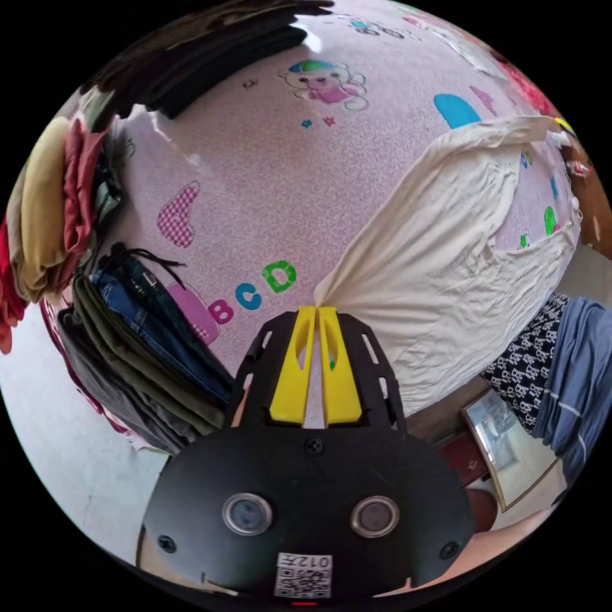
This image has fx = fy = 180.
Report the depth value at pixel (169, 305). around 11.6 in
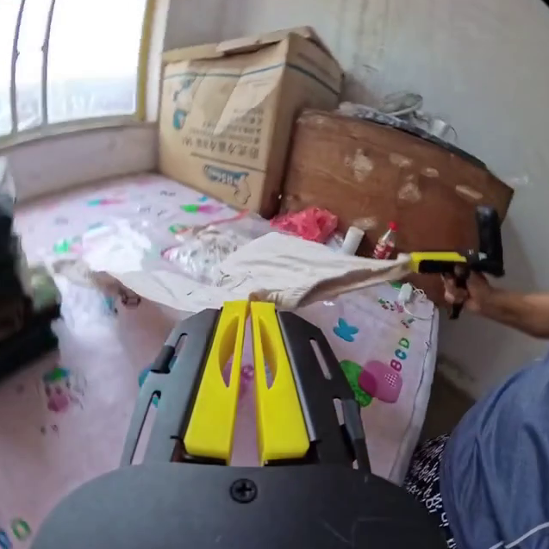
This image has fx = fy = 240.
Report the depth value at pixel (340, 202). around 50.4 in
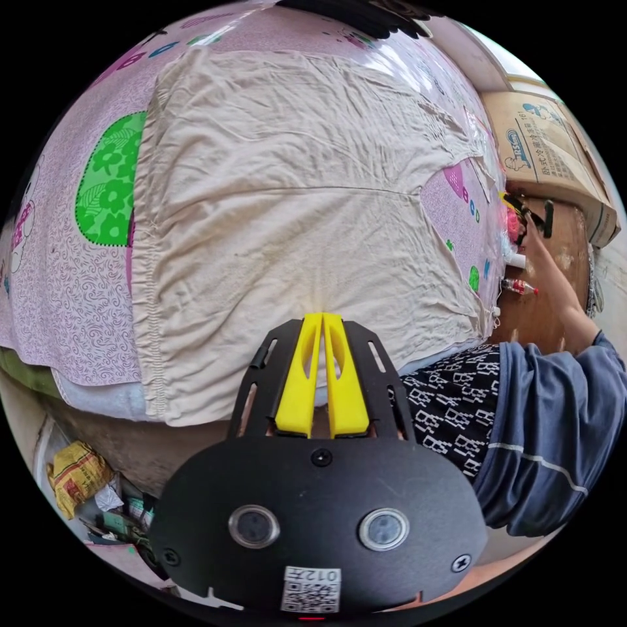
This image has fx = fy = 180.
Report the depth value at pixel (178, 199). around 5.1 in
